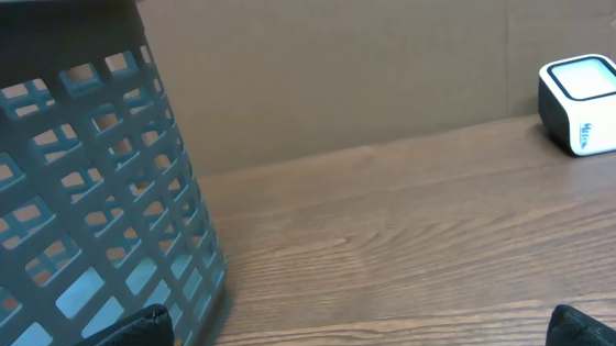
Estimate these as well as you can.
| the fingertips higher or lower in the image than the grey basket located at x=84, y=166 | lower |
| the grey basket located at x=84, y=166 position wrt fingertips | left: 15 centimetres, then up: 0 centimetres, then forward: 12 centimetres |
